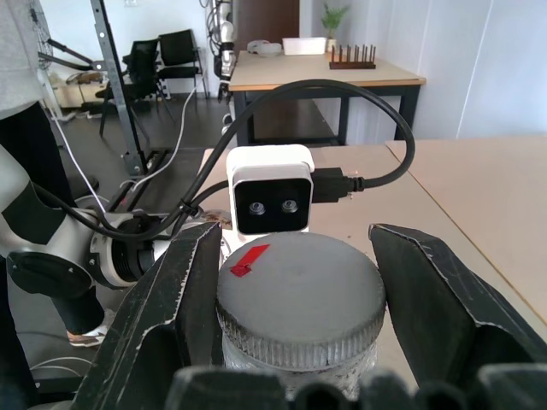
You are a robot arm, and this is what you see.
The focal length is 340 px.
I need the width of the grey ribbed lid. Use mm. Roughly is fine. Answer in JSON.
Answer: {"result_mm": 42}
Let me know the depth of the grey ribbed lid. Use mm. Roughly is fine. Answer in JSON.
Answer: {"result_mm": 83}
